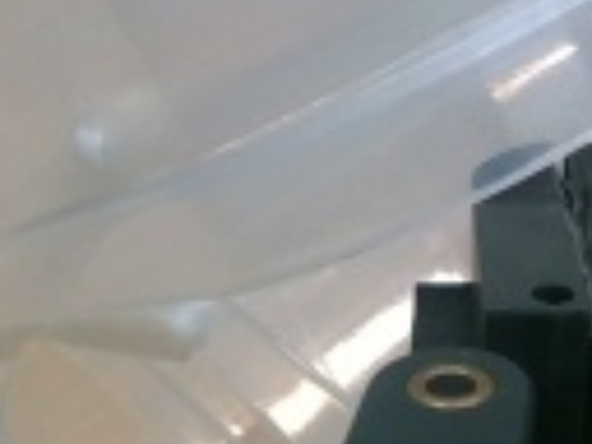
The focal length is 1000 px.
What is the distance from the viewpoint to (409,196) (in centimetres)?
12.2

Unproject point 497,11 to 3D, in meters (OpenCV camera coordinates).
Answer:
(0.025, -0.026, 0.120)

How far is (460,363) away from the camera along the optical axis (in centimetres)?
8.0

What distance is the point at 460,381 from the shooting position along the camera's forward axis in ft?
0.258

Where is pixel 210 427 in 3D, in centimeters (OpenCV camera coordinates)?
(-2.6, 6.7, 33.2)

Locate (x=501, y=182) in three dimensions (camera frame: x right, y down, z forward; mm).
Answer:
(24, -5, 117)

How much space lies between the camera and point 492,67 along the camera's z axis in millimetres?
117

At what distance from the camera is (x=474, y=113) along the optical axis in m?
0.118

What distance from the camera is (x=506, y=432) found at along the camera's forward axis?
0.070m

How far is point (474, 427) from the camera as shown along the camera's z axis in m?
0.071

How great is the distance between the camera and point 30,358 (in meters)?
0.357

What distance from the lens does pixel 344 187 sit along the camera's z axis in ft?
0.414
